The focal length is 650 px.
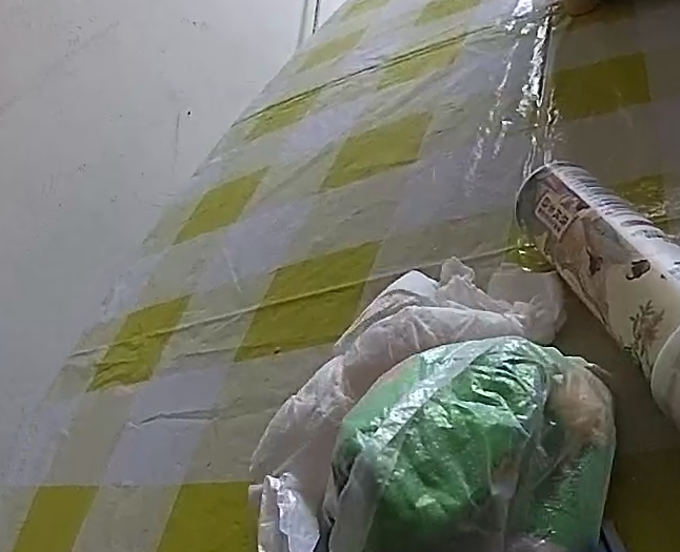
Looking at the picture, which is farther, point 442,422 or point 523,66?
point 523,66

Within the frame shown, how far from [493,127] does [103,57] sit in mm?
551

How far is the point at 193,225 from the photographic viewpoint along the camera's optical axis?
1.329 feet

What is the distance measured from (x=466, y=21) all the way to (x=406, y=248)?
0.848 feet

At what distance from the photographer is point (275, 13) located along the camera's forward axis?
3.130ft

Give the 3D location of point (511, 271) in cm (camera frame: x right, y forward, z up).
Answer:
(5.5, 20.3, 0.2)

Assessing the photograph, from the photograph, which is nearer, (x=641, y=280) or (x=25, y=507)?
(x=641, y=280)

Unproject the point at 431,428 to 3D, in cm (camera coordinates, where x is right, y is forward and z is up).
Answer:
(1.4, 9.5, -2.3)

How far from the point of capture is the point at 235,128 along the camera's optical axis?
1.683 feet

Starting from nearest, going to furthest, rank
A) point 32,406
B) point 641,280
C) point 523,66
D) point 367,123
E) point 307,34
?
1. point 641,280
2. point 523,66
3. point 367,123
4. point 32,406
5. point 307,34

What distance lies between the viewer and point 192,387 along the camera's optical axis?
267mm

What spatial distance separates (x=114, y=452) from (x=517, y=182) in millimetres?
204

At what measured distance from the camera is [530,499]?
0.308ft

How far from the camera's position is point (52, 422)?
1.070ft

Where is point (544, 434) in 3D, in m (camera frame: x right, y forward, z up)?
(0.033, 0.100, -0.026)

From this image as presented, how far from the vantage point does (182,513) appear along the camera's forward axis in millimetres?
212

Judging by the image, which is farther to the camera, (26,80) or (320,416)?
(26,80)

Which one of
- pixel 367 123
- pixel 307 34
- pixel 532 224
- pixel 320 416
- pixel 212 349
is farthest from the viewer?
pixel 307 34

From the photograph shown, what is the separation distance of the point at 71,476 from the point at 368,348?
191 millimetres

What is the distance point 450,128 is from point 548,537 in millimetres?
253

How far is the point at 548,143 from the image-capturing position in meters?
0.258

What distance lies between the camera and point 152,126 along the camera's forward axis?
729 millimetres

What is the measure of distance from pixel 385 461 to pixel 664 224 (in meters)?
0.142
